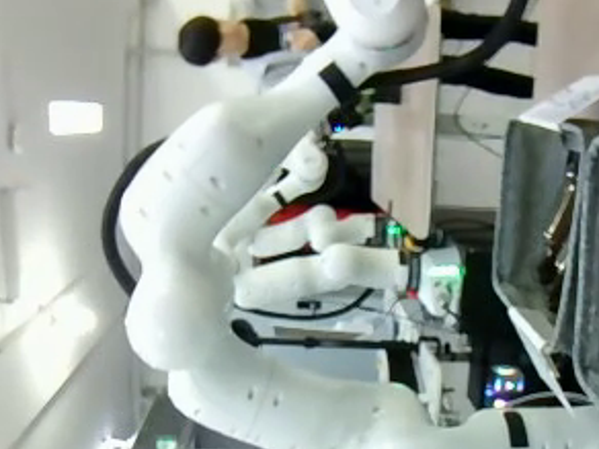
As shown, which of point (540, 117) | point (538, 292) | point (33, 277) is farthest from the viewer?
point (33, 277)

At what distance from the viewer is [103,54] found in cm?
476.6

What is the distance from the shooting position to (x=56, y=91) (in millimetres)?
3978

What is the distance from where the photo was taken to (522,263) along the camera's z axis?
90.8 cm

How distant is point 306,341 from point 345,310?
151mm

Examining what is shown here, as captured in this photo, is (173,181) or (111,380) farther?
(111,380)

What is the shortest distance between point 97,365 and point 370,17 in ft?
13.954

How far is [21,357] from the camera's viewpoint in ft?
11.151

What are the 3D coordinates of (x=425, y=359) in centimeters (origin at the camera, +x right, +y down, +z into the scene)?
(36.4, 39.1, 212.7)

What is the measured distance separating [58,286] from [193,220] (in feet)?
11.527

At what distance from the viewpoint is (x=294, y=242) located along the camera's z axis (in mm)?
2447

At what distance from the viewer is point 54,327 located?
3855 mm

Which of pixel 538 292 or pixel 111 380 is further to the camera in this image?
pixel 111 380

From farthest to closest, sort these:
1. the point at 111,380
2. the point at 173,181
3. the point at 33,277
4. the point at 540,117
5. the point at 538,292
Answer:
the point at 111,380
the point at 33,277
the point at 538,292
the point at 540,117
the point at 173,181

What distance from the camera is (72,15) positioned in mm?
4172

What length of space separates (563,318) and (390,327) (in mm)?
1675

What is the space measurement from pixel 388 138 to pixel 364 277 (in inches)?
26.79

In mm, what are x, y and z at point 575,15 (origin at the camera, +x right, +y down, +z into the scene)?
(339, -272, 879)

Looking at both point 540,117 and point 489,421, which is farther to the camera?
point 489,421

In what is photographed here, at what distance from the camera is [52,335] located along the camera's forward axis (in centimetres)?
384.8

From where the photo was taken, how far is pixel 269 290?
2.185 m

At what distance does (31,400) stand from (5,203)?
970mm

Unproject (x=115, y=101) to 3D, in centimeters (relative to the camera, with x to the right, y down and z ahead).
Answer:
(-126.4, -85.9, 502.9)
